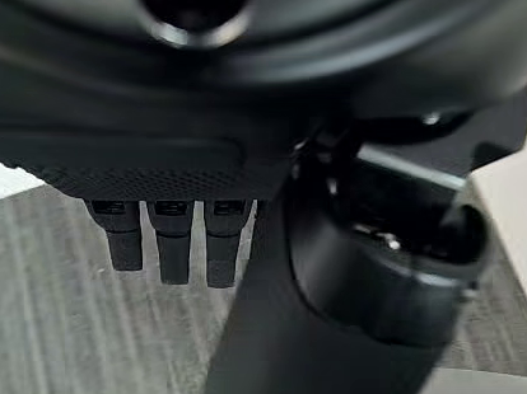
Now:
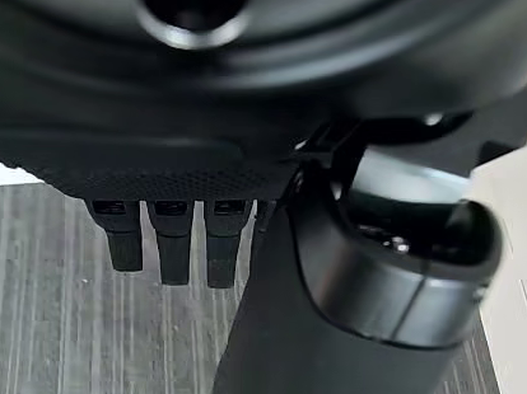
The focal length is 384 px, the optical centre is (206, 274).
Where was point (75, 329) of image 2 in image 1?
[104, 318]
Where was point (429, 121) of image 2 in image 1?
on the gripper
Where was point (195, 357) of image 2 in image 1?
[219, 319]
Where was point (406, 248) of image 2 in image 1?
on the gripper
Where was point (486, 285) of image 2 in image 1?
on the gripper
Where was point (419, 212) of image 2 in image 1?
on the gripper
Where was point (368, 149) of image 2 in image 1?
on the gripper
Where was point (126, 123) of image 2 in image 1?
on the gripper
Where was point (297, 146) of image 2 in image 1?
on the gripper
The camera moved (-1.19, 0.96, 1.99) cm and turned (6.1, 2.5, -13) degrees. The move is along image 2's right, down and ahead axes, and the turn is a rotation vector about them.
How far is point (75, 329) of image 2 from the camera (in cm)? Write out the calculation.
Same point in image 1: (104, 318)
Lens distortion: small
With the camera's turn undone = (104, 318) rotated by (-6.1, -2.5, 13) degrees = (72, 334)
Disparity in y = 334 − 329 = 5 px, too small to triangulate
Depth by eye ≈ 56.7 cm
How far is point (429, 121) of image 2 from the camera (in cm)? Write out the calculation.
Same point in image 1: it moves with the camera, so can't triangulate
Depth by eye ≈ 5.8 cm
